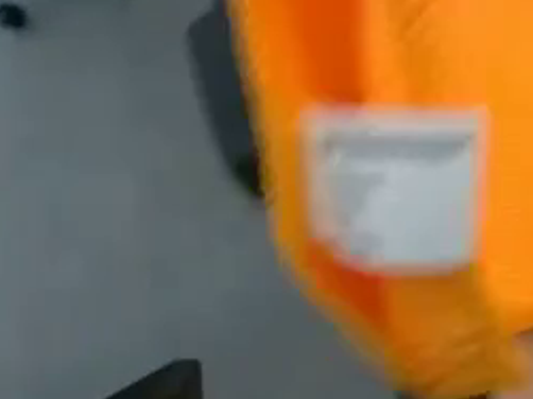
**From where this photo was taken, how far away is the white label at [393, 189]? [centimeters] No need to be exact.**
Approx. 9cm

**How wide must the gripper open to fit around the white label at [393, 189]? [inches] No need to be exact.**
Approx. 1in

